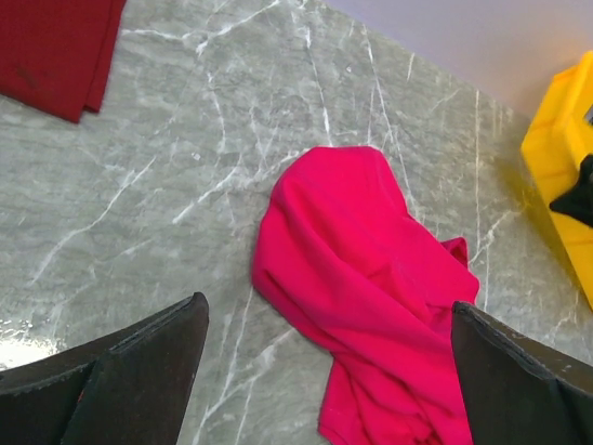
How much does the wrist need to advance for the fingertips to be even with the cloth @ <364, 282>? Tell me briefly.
It's 4.8 inches.

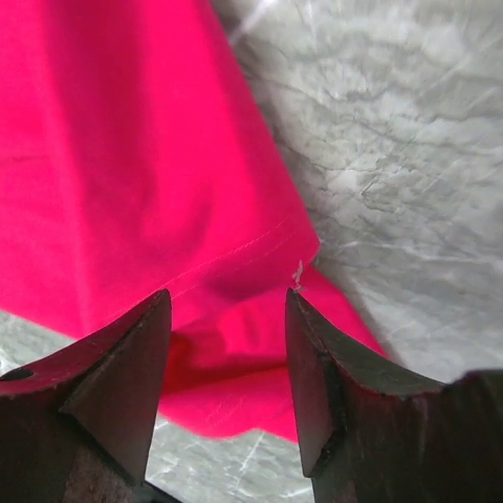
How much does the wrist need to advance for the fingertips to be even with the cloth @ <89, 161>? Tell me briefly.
It's 2.5 inches.

